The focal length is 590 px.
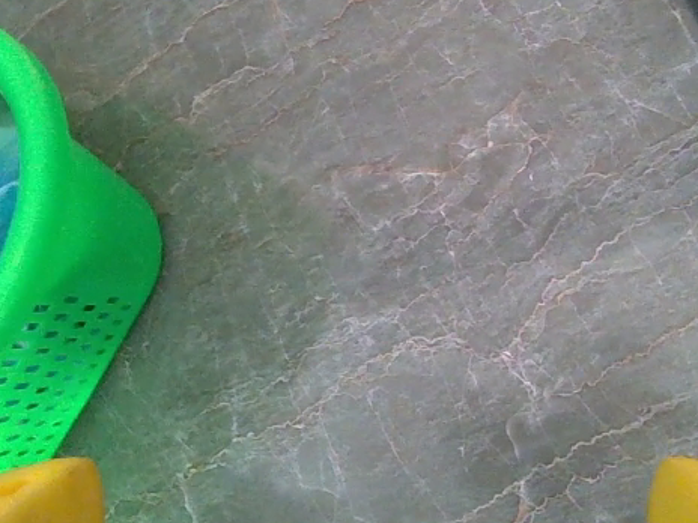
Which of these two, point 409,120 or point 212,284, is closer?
point 409,120

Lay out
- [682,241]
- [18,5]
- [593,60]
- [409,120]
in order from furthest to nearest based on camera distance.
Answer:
[18,5], [409,120], [593,60], [682,241]

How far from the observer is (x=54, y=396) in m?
0.237

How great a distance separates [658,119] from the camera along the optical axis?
7.74 inches

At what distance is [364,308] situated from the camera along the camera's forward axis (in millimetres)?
228

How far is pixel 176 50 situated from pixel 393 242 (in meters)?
0.152

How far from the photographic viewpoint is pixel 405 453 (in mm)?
213

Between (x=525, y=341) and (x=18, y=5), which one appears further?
(x=18, y=5)

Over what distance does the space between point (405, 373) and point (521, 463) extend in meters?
0.051

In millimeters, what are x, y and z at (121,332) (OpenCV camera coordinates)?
(-98, 31, 257)

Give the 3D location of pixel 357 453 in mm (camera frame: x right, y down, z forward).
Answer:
(3, 72, 220)

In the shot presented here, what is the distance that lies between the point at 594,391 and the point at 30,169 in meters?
0.187

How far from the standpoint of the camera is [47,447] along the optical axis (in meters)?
0.253

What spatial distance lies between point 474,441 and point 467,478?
0.043 feet

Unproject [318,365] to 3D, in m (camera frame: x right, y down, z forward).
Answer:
(-0.012, 0.041, 0.232)

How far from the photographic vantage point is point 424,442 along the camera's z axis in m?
0.210

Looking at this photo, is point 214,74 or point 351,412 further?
point 214,74

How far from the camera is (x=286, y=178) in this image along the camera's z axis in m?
0.252

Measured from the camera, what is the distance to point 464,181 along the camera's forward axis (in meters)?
0.221

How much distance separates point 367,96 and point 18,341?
0.517 feet

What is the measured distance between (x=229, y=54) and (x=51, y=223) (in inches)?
5.37

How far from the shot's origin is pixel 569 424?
7.57 inches

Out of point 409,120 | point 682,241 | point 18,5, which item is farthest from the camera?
point 18,5
